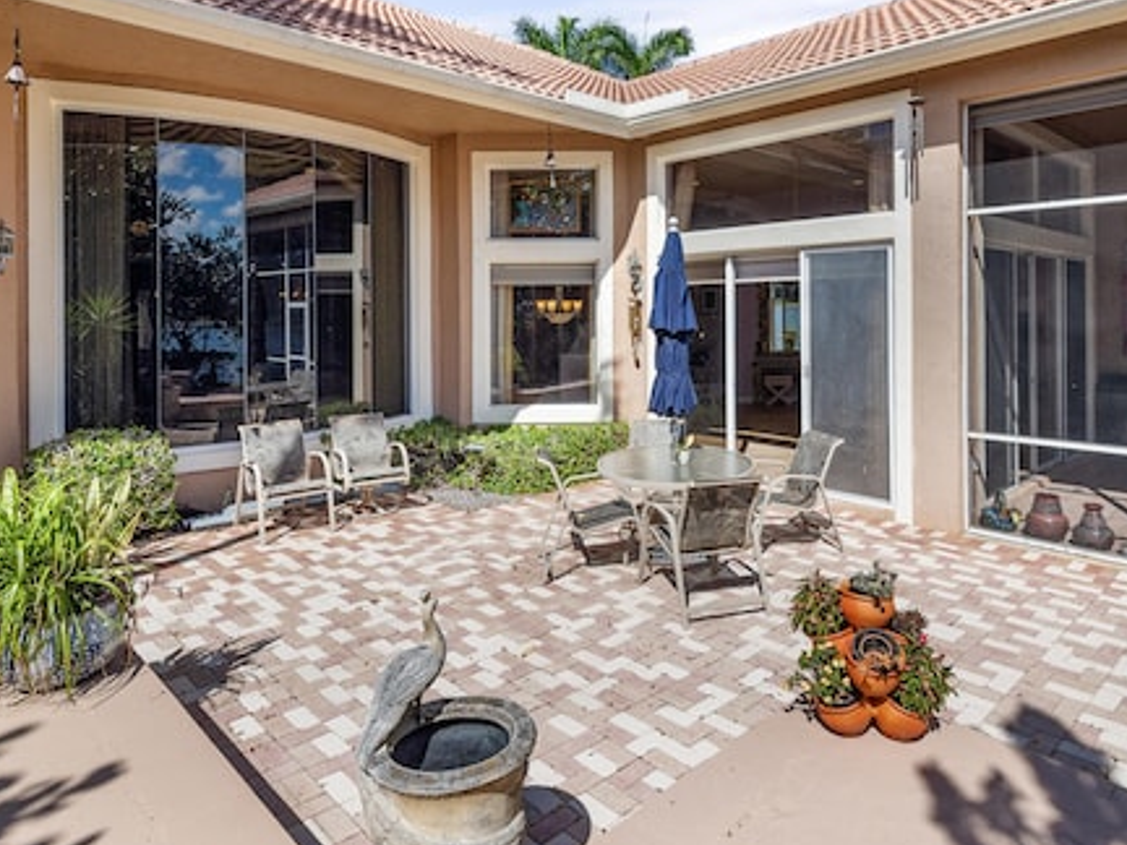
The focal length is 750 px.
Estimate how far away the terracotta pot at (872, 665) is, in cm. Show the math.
Opposite edges: (875, 628), (875, 702)
True size ≈ 35.6 cm
Size in pixels = 702 − 628 = 74 px
Distance = focal length × true size / size in pixels = 750 × 35.6 / 74 = 360.8 cm
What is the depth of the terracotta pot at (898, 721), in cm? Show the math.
Opposite edges: (873, 709), (926, 735)
True size ≈ 28.5 cm
Size in pixels = √((926 − 873)² + (735 − 709)²) = 59 px
Distance = focal length × true size / size in pixels = 750 × 28.5 / 59 = 362.3 cm
